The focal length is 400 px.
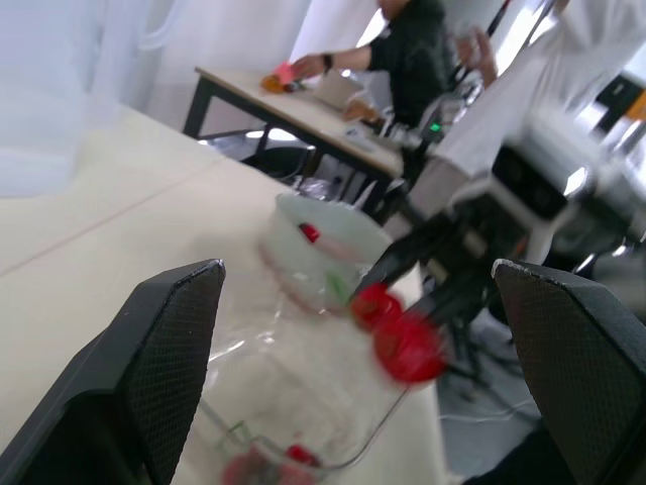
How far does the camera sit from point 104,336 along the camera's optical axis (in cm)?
6.2

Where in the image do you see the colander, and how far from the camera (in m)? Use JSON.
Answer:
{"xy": [337, 226], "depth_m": 0.566}

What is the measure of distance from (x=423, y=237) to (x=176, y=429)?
0.189 m

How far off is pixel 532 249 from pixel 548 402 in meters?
0.148

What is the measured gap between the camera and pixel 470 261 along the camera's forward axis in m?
0.219

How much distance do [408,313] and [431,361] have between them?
2.6 centimetres

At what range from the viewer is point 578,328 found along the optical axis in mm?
69

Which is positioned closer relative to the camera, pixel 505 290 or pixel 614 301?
pixel 614 301

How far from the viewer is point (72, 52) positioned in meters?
0.367

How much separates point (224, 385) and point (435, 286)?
0.183 metres

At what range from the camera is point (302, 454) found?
274 millimetres

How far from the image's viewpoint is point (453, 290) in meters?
0.215

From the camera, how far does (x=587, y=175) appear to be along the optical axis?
0.624 ft

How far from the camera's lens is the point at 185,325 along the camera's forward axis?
2.97 inches

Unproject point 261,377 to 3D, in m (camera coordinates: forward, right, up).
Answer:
(0.331, -0.052, -0.112)

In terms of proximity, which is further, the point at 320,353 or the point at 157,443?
the point at 320,353

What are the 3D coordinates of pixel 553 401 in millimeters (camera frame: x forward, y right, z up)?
(74, 43, -30)

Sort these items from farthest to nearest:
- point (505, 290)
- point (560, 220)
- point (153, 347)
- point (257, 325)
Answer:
point (257, 325) > point (560, 220) > point (505, 290) > point (153, 347)
